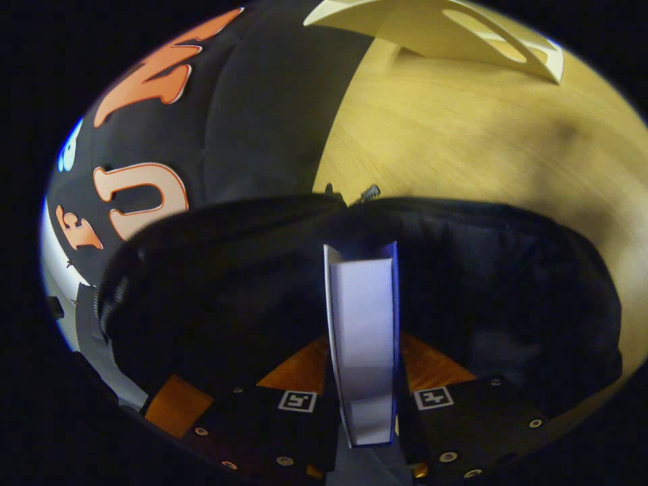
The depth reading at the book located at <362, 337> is 90 mm.
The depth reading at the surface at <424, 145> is 234 mm.
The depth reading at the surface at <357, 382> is 86 mm.
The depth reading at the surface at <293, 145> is 522 mm.
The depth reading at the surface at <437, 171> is 224 mm.
